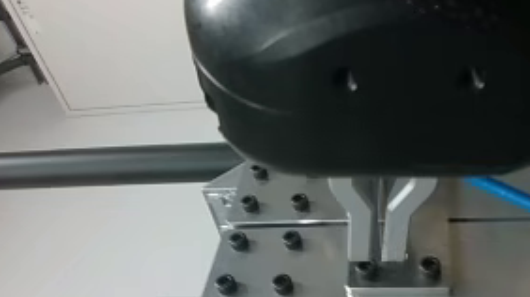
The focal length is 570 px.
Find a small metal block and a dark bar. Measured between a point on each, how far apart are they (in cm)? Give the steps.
Small metal block: at (397, 288), depth ≈ 26.8 cm
Dark bar: at (72, 166), depth ≈ 44.2 cm
Offset across the image ≈ 24.4 cm
Depth offset = 44.2 - 26.8 = 17.4 cm
Distance = √(offset across the image² + depth offset²) = √(24.4² + 17.4²) = 30.0 cm
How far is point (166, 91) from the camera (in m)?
1.681
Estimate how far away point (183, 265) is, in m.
1.287
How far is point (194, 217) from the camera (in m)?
1.400
